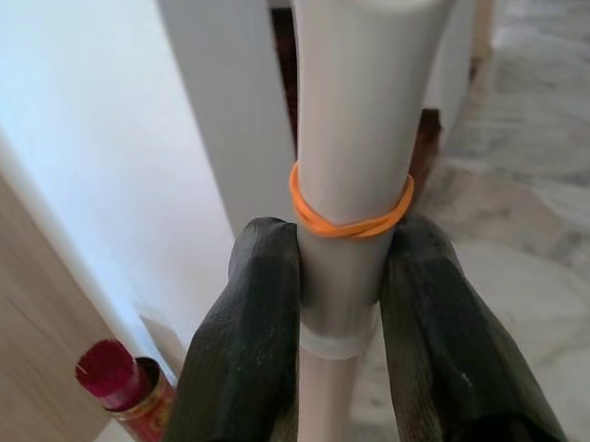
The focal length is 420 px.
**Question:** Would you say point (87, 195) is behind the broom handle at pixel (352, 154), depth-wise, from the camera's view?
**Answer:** yes

